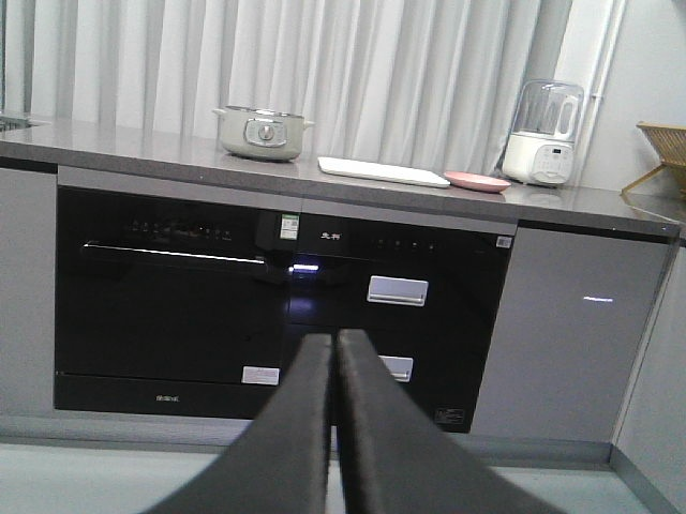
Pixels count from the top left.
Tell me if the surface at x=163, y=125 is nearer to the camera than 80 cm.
no

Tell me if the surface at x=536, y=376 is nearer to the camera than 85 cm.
no

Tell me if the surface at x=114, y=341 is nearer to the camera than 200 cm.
yes

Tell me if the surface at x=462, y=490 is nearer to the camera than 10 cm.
yes

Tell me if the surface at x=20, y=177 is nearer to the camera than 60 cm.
no

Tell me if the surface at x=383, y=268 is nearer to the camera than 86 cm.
no

